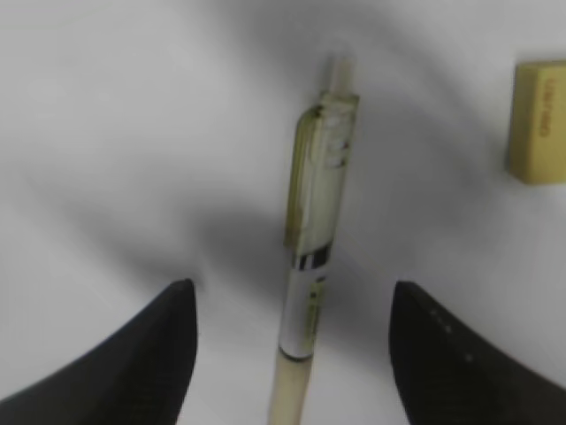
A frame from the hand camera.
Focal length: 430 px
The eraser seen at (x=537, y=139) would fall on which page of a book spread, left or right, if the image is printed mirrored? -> Left.
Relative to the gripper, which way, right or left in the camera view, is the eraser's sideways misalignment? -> Right.
